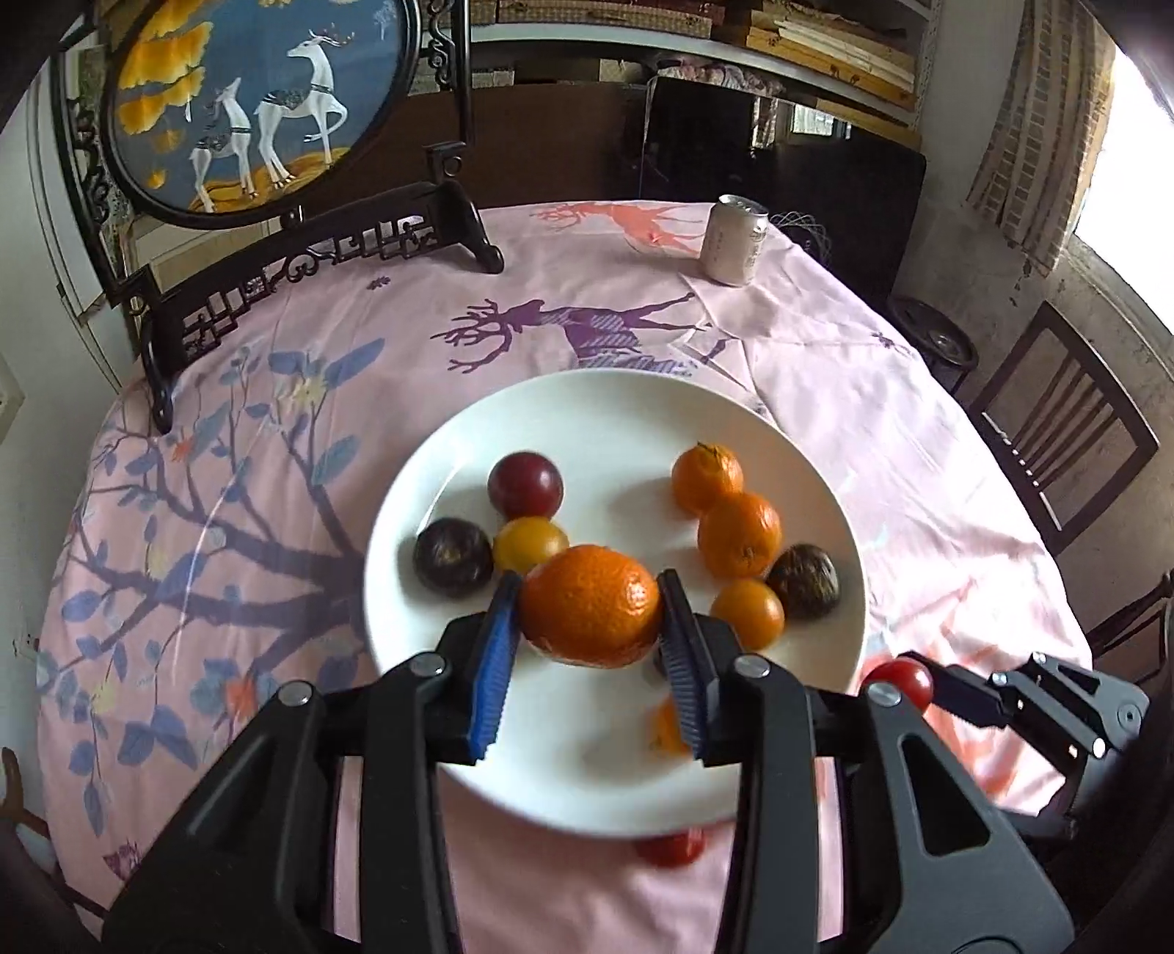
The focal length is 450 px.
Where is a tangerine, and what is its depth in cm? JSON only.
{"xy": [588, 607], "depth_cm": 10.0}
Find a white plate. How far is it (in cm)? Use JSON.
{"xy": [572, 763], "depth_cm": 16.7}
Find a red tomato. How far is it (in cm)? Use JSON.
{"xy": [910, 677], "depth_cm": 12.2}
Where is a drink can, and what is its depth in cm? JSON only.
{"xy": [735, 230], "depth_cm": 39.1}
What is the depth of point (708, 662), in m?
0.081
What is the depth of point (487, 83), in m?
0.779
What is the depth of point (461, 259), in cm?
43.9
